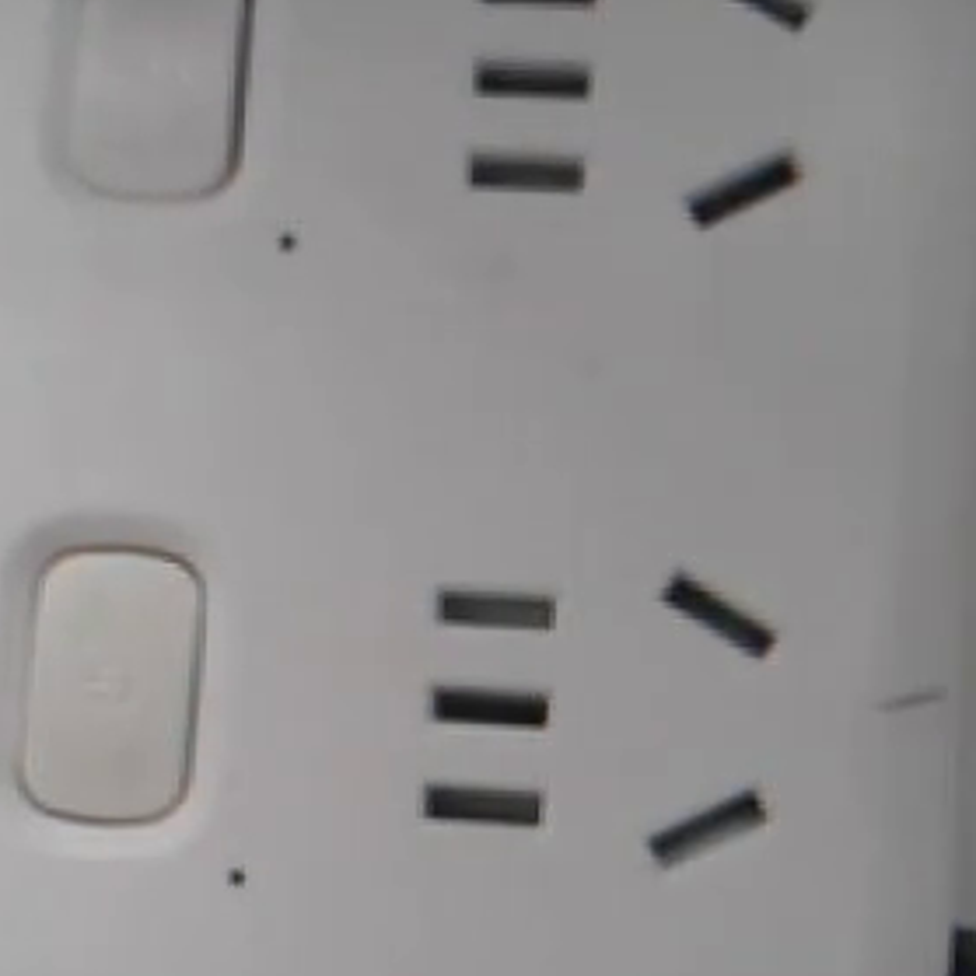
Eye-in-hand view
required jaw opening for the switch @ (x=120, y=610): 1.1 cm
the switch @ (x=120, y=610) length: 1.8 cm
